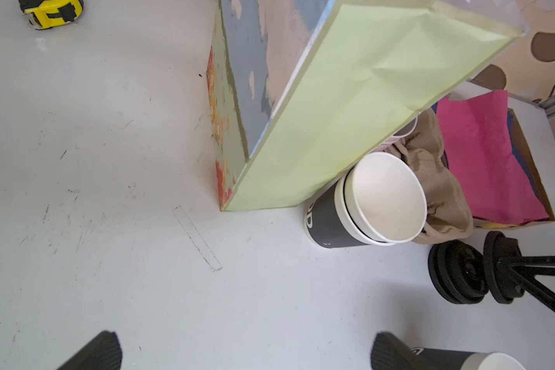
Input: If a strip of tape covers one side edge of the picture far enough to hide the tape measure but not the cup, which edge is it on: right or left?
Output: Left.
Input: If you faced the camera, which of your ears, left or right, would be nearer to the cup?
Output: Left.
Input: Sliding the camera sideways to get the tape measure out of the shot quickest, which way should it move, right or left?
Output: Right.
